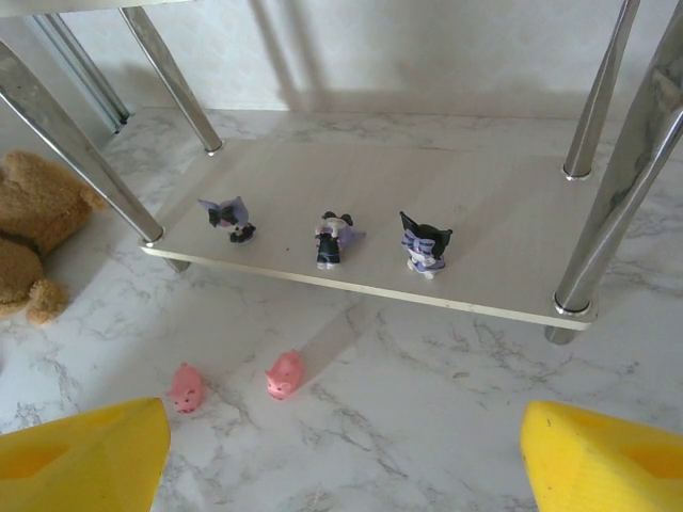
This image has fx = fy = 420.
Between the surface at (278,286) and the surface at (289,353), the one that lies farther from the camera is the surface at (278,286).
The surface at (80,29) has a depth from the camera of 0.717 m.
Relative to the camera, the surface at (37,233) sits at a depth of 0.580 m.
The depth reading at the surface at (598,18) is 0.464 m.
